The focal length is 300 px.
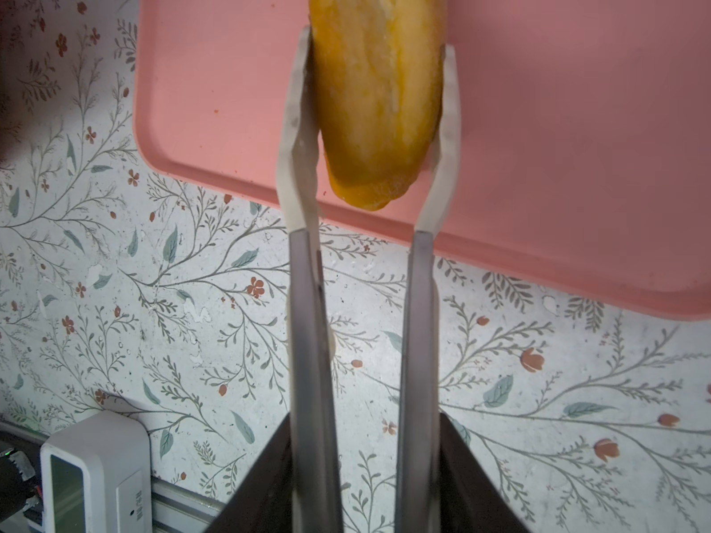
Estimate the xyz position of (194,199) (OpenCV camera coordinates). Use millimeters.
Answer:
(-126, -50, 241)

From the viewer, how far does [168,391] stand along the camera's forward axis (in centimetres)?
28.2

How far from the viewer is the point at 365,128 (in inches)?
4.32

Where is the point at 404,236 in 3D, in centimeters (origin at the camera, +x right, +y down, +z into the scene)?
(2.9, -1.6, 17.3)

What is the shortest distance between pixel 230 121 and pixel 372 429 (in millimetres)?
226

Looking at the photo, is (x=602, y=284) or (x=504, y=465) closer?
(x=602, y=284)

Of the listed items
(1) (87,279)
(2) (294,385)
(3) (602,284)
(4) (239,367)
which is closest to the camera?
(2) (294,385)

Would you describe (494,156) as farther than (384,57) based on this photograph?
Yes

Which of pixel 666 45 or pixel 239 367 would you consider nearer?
pixel 666 45

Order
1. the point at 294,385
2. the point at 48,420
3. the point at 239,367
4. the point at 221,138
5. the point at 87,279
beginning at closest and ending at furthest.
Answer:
1. the point at 294,385
2. the point at 221,138
3. the point at 239,367
4. the point at 87,279
5. the point at 48,420

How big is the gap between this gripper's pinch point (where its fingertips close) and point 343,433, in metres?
0.14

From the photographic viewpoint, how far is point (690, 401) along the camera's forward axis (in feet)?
0.46

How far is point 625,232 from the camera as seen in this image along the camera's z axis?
139 millimetres

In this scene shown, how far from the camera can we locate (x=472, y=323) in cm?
17.4

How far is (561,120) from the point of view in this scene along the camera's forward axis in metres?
0.14

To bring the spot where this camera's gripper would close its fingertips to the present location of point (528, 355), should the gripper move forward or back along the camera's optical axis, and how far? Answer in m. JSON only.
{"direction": "forward", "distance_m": 0.070}

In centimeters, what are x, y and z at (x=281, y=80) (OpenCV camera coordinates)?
(-4.8, -11.5, 19.5)

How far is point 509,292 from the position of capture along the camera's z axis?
0.541 ft

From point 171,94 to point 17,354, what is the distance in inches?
14.52

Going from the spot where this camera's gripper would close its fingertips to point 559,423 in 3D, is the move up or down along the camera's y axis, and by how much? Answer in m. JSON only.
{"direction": "down", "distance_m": 0.034}

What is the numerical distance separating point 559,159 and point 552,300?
0.226 ft

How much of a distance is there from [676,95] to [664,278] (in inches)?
3.06

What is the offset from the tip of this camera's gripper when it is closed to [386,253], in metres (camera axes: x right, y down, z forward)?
(0.017, -0.056, 0.093)

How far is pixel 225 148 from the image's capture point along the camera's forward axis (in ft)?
0.72

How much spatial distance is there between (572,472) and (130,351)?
0.36 m

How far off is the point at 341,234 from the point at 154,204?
6.80 inches

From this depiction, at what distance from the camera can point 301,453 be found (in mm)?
72
